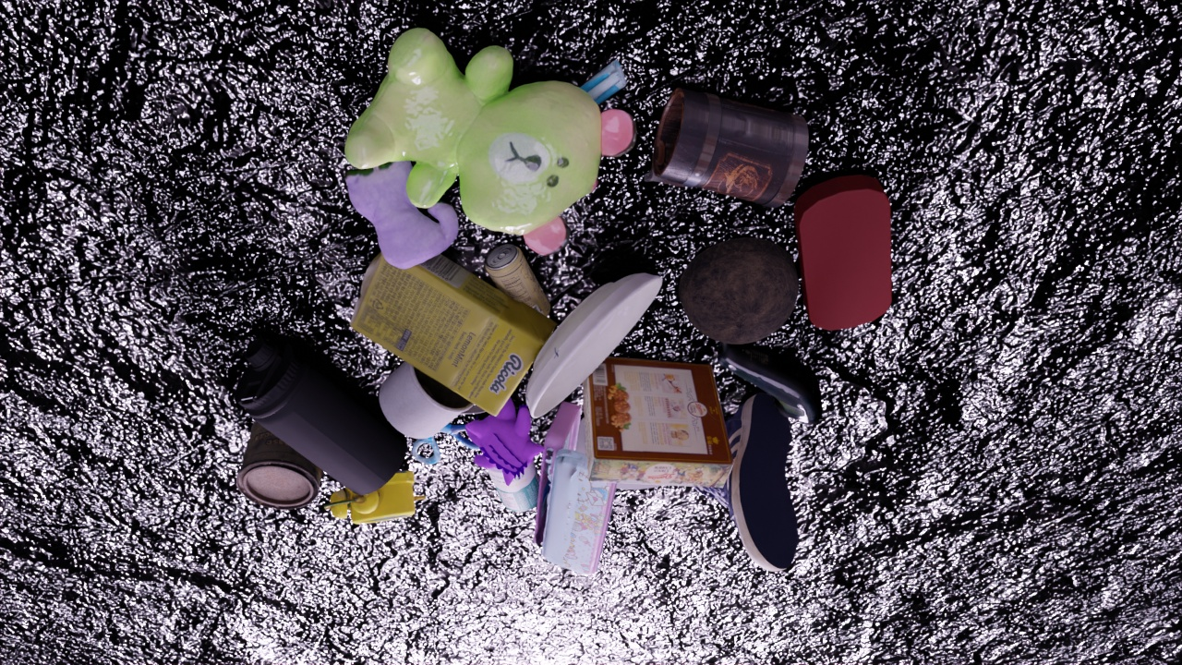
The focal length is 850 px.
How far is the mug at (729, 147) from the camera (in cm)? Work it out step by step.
Endpoints: (656, 131), (804, 165)
True size ≈ 13.0 cm
Size in pixels = √((804 - 656)² + (165 - 131)²) = 152 px
Distance from the camera = focal length · true size / size in pixels = 850 · 13.0 / 152 = 72.7 cm
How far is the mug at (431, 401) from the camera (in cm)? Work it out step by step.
Endpoints: (383, 381), (450, 423)
True size ≈ 8.4 cm
Size in pixels = √((450 - 383)² + (423 - 381)²) = 79 px
Distance from the camera = focal length · true size / size in pixels = 850 · 8.4 / 79 = 90.4 cm
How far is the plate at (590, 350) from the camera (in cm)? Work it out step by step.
Endpoints: (658, 276), (529, 413)
True size ≈ 18.2 cm
Size in pixels = √((658 - 529)² + (413 - 276)²) = 188 px
Distance from the camera = focal length · true size / size in pixels = 850 · 18.2 / 188 = 82.3 cm
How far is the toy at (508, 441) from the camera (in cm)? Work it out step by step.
Endpoints: (473, 420), (510, 484)
True size ≈ 8.2 cm
Size in pixels = √((510 - 473)² + (484 - 420)²) = 74 px
Distance from the camera = focal length · true size / size in pixels = 850 · 8.2 / 74 = 94.2 cm
